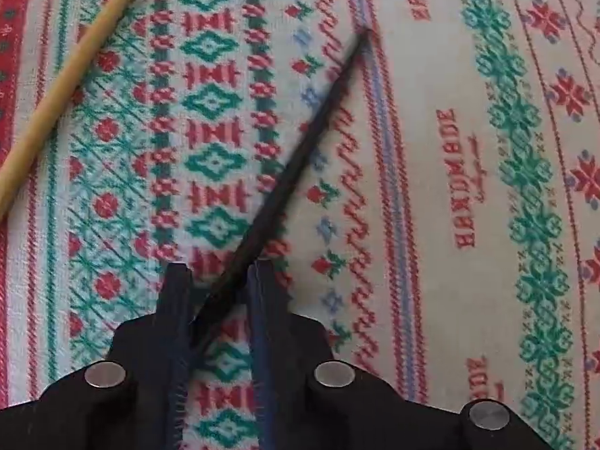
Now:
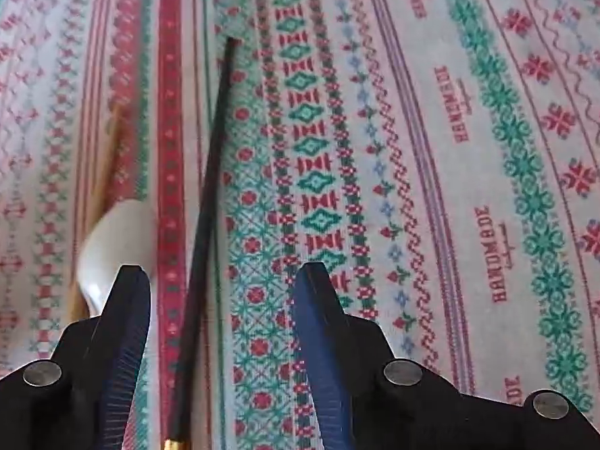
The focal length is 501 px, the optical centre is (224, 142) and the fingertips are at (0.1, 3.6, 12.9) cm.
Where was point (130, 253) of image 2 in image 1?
out of view
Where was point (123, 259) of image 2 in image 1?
out of view
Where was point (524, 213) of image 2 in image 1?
[502, 127]
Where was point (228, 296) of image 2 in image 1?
[66, 205]
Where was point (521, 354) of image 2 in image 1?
[491, 324]
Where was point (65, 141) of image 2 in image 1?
out of view
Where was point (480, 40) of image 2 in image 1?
out of view
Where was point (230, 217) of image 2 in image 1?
[78, 86]
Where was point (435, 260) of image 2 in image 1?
[377, 176]
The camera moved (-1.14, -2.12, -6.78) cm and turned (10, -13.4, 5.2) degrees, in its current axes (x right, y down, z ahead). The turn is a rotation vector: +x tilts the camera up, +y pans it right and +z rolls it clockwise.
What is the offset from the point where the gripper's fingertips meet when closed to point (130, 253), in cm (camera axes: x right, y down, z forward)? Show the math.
Match in image 1: out of view, so can't triangulate
Depth ≈ 21.4 cm
Right of the camera ≈ -4.1 cm
Down from the camera ≈ 4.9 cm
Offset = (right, down, depth) - fingertips = (-4.1, 4.9, 21.4) - (0.1, 3.6, 12.9) = (-4.2, 1.3, 8.5) cm
Between the fingers? no
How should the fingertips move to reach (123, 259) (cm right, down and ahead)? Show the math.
Match in image 1: out of view, so can't triangulate
Depth ≈ 21.2 cm
Right of the camera ≈ -4.4 cm
Down from the camera ≈ 5.1 cm
Offset = (right, down, depth) - fingertips = (-4.4, 5.1, 21.2) - (0.1, 3.6, 12.9) = (-4.5, 1.5, 8.3) cm
Between the fingers? no
